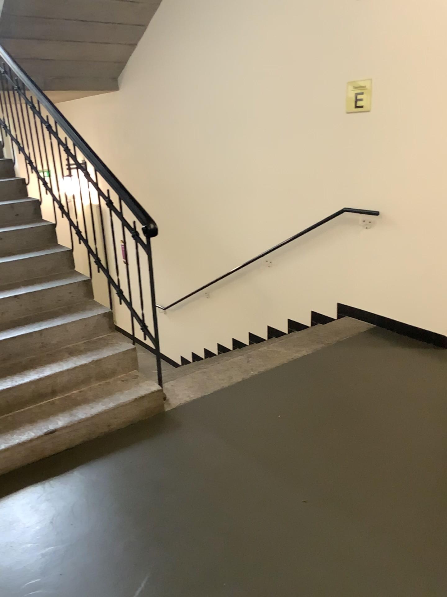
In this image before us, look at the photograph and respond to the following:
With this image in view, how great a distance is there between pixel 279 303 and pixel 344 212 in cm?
116

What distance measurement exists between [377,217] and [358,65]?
108 centimetres

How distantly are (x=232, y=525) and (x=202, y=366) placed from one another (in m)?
1.40

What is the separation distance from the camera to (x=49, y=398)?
2.68 m

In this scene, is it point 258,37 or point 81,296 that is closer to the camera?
point 81,296

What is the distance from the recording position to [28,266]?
3393 mm

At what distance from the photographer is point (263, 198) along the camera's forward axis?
466 cm

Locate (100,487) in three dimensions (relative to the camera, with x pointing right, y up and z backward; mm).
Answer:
(-547, -871, -2207)

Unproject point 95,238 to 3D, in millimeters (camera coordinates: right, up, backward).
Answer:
(-857, 364, -3332)

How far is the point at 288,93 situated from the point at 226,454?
119 inches

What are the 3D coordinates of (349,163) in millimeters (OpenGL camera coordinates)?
(968, 981, -3775)

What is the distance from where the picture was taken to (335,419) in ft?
8.71

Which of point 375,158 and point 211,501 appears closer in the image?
point 211,501

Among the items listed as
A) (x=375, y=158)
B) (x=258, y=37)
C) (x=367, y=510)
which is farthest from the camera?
(x=258, y=37)

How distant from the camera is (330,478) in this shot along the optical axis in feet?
7.27

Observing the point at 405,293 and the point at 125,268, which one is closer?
the point at 125,268

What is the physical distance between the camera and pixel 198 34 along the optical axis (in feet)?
16.1

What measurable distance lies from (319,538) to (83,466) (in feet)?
3.72

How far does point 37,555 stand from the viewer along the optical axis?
6.12ft

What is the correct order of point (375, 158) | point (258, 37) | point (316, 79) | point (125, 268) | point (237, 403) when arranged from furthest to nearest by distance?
point (258, 37) → point (316, 79) → point (375, 158) → point (125, 268) → point (237, 403)

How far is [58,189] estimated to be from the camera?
12.4 ft

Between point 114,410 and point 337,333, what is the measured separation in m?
1.88

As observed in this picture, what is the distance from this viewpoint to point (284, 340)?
372 cm
